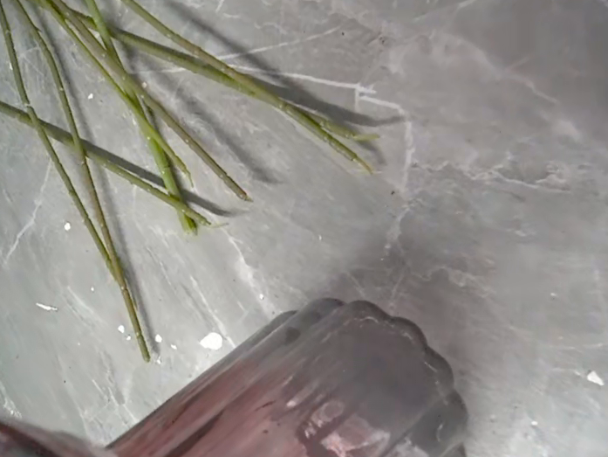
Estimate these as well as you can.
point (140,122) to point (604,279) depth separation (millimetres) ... 83
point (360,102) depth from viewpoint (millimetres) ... 283
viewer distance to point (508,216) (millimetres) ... 258
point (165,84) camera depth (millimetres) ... 325
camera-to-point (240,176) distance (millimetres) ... 306
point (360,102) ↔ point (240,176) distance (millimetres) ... 68
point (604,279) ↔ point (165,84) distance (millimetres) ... 227
